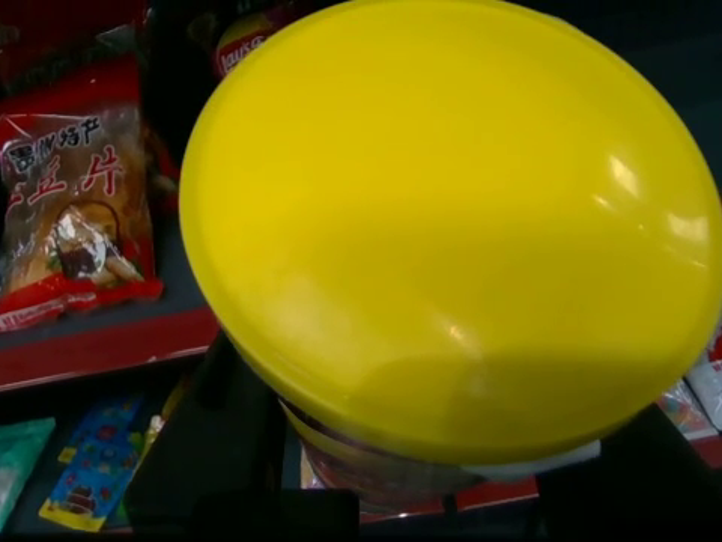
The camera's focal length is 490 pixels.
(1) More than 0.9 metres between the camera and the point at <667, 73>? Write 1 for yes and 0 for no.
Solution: 0
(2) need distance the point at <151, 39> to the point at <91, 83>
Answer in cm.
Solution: 8 centimetres.
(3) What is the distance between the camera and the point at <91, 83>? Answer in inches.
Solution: 19 inches.
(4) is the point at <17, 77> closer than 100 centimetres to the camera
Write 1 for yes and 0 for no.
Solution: 1
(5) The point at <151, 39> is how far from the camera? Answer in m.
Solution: 0.53 metres.
